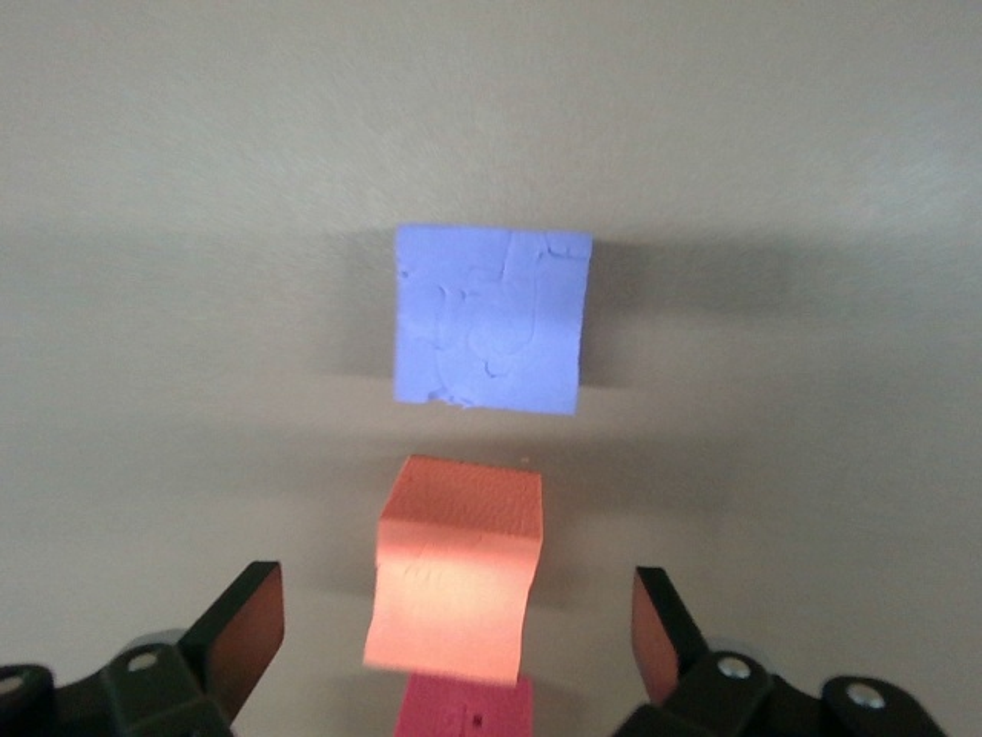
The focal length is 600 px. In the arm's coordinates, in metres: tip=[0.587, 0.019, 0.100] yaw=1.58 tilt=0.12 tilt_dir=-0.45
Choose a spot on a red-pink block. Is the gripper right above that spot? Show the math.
Red-pink block: pixel (462, 710)
Going straight down, the gripper lands at: (477, 503)
Gap right in the picture ≈ -0.012 m
Gap up in the picture ≈ -0.110 m
Picture right, in the arm's axes = (cos(yaw), sin(yaw)) = (cos(1.58), sin(1.58)) = (-0.009, 1.000)
Picture up, in the arm's axes = (-sin(yaw), cos(yaw)) = (-1.000, -0.009)
Move = gap right * picture right + gap up * picture up = -0.012 * (-0.009, 1.000) + (-0.110) * (-1.000, -0.009) = (0.110, -0.011) m
Goal = tip + move = (0.587, 0.019) + (0.110, -0.011) = (0.697, 0.008) m
Distance to move = sqrt(0.110^2 + (-0.011)^2) = 0.111 m
Lined up (within 0.02 m)? 0.111 >= 0.02, so no
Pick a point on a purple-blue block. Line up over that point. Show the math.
Purple-blue block: pixel (491, 318)
Going straight down, the gripper lands at: (477, 503)
Gap right in the picture ≈ 0.009 m
Gap up in the picture ≈ 0.073 m
Picture right, in the arm's axes = (cos(yaw), sin(yaw)) = (cos(1.58), sin(1.58)) = (-0.009, 1.000)
Picture up, in the arm's axes = (-sin(yaw), cos(yaw)) = (-1.000, -0.009)
Move = gap right * picture right + gap up * picture up = 0.009 * (-0.009, 1.000) + 0.073 * (-1.000, -0.009) = (-0.073, 0.008) m
Goal = tip + move = (0.587, 0.019) + (-0.073, 0.008) = (0.514, 0.027) m
Distance to move = sqrt((-0.073)^2 + 0.008^2) = 0.073 m
Lined up to begin with (within 0.02 m)? 0.073 >= 0.02, so no
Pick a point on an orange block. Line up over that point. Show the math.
Orange block: pixel (461, 571)
Going straight down, the gripper lands at: (477, 503)
Gap right in the picture ≈ -0.005 m
Gap up in the picture ≈ -0.020 m
Picture right, in the arm's axes = (cos(yaw), sin(yaw)) = (cos(1.58), sin(1.58)) = (-0.009, 1.000)
Picture up, in the arm's axes = (-sin(yaw), cos(yaw)) = (-1.000, -0.009)
Move = gap right * picture right + gap up * picture up = -0.005 * (-0.009, 1.000) + (-0.020) * (-1.000, -0.009) = (0.020, -0.005) m
Goal = tip + move = (0.587, 0.019) + (0.020, -0.005) = (0.607, 0.014) m
Distance to move = sqrt(0.020^2 + (-0.005)^2) = 0.021 m
Lined up to begin with (within 0.02 m)? 0.021 >= 0.02, so no
